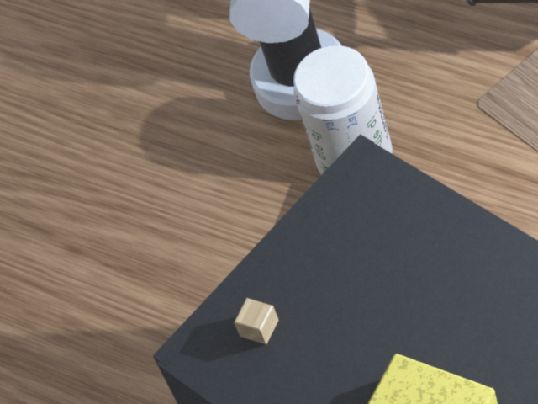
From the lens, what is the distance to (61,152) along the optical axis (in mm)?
2157

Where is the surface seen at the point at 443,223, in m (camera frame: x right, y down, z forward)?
(0.148, 0.018, 1.620)

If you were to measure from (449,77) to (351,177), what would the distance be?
0.47 m

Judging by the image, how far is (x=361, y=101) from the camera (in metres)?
1.95

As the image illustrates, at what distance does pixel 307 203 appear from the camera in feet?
5.45

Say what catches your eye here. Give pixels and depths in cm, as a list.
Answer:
- cube (256,321): 157.5 cm

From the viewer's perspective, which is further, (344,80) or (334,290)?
(344,80)

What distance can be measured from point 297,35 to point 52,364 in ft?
1.41

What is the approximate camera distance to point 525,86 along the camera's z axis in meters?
2.07

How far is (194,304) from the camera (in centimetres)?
200.7

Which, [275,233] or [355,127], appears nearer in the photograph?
[275,233]

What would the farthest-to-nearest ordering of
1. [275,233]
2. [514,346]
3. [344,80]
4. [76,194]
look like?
[76,194] → [344,80] → [275,233] → [514,346]

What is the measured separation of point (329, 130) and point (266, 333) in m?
0.42

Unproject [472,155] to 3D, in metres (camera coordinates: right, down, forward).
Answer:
(0.217, -0.050, 2.040)

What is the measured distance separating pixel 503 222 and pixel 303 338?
19.6cm

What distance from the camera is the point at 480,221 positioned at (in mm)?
1614

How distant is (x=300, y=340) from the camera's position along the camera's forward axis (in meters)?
1.58

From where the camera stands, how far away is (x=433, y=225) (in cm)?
162.1
